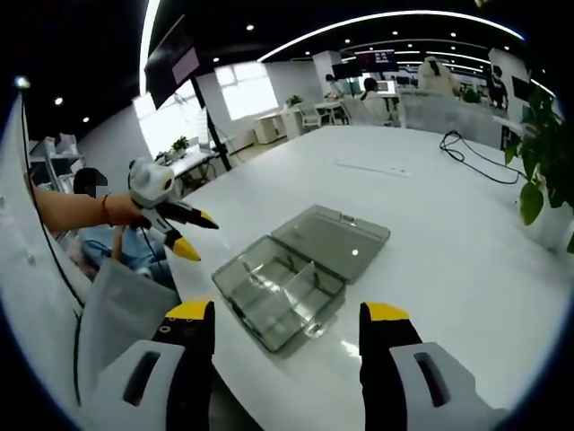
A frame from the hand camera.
Does this frame include the box? Format: JSON
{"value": true}
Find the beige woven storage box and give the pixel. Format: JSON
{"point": null}
Can you tell me which is farther away, the point at (x=446, y=255) or the point at (x=174, y=148)? Format: JSON
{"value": "point at (x=174, y=148)"}
